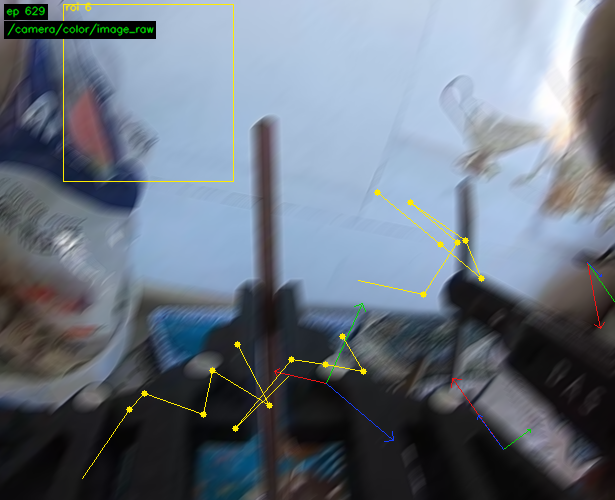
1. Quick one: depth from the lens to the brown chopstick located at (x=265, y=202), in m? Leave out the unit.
0.134
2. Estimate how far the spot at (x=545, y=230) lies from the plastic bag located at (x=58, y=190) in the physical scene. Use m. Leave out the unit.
0.487
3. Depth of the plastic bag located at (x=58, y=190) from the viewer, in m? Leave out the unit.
0.174
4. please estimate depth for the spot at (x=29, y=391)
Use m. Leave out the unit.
0.183
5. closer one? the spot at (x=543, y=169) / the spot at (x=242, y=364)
spot at (x=242, y=364)
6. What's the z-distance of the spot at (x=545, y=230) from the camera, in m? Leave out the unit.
0.378
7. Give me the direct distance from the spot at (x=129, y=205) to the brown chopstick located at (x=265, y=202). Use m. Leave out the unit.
0.106
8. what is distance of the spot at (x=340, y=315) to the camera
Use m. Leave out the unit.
0.395
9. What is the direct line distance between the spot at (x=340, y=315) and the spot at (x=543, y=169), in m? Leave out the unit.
0.277
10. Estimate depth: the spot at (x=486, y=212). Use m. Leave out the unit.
0.351
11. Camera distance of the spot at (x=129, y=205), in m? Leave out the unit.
0.193
